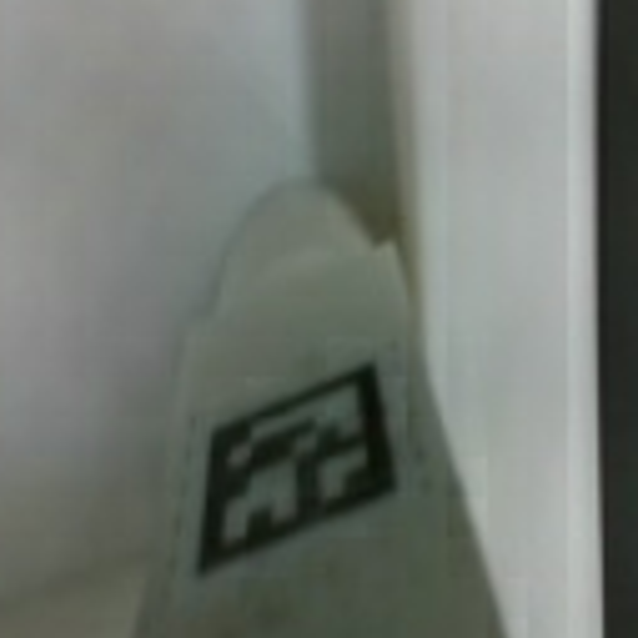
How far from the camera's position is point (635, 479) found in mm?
162

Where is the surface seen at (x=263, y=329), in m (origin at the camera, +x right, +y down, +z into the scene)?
(-0.008, 0.001, 0.109)

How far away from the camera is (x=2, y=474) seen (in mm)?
150

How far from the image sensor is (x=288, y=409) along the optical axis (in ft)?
0.307

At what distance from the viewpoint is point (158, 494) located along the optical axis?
15.2 cm

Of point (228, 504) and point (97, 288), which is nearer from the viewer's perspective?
point (228, 504)

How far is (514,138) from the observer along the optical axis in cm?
11.9

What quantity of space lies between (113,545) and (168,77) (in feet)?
0.170

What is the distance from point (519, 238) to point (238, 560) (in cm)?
6.2

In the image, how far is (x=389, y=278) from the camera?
4.18 inches

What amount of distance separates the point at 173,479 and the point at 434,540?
1.36 inches

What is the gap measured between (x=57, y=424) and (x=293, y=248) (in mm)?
54

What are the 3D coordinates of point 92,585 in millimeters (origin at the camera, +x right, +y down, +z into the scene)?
(-43, 29, 152)

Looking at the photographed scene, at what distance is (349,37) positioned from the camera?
0.460 ft

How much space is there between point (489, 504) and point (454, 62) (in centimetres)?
4.2

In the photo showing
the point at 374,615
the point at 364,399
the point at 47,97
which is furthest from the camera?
the point at 47,97

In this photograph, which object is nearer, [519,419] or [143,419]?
[519,419]

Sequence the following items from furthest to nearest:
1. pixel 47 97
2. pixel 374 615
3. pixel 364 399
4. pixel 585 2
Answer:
1. pixel 47 97
2. pixel 585 2
3. pixel 364 399
4. pixel 374 615

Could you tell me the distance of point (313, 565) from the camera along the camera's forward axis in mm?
75

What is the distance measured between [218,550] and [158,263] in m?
0.069

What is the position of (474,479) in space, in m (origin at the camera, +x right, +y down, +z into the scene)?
(0.026, 0.015, 0.129)

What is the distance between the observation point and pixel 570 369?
0.415 ft
